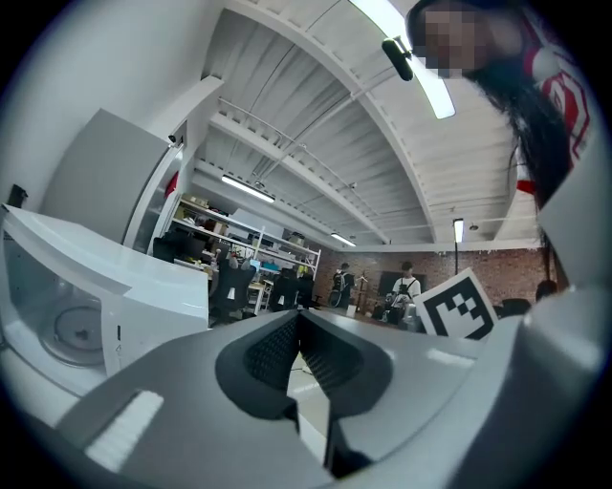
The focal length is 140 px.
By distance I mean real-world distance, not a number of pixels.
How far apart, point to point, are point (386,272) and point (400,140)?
3.57 m
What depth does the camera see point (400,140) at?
1.32 m
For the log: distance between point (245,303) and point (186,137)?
2.24 m
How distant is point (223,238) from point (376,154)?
3.05 m
